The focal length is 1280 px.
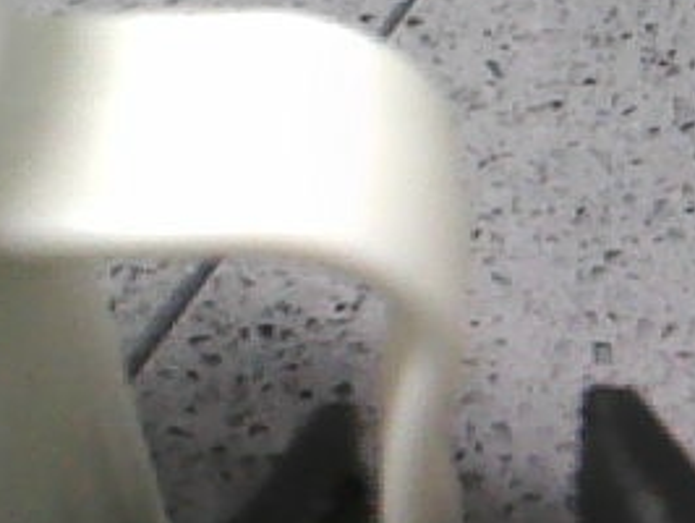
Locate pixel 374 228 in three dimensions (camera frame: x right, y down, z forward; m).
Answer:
(0.001, -0.002, 0.070)

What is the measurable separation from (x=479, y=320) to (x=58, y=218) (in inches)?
4.02

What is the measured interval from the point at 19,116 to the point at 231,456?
3.50 inches

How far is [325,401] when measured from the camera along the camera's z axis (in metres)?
0.158

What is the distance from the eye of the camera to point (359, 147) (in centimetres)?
7.2

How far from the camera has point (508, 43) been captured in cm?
19.7

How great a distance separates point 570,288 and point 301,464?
0.072 metres

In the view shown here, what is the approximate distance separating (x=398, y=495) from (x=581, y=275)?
82mm

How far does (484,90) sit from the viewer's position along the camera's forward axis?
0.191 meters

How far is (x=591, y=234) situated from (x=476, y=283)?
0.058 ft

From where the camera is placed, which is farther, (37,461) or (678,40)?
(678,40)

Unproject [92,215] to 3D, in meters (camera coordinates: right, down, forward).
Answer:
(-0.013, -0.002, 0.067)

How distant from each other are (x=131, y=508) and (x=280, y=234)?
5.9 centimetres

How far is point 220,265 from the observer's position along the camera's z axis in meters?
0.173

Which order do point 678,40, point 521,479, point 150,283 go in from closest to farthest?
point 521,479
point 150,283
point 678,40

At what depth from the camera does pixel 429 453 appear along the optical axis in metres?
0.085

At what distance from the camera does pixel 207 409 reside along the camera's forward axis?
6.24 inches

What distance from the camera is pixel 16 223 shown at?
68 millimetres

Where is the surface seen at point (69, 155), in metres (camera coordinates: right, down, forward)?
(-0.015, -0.006, 0.070)

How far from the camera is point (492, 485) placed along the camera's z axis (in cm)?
15.0

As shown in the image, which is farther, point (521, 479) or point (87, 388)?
point (521, 479)

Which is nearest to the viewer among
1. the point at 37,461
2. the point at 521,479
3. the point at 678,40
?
the point at 37,461
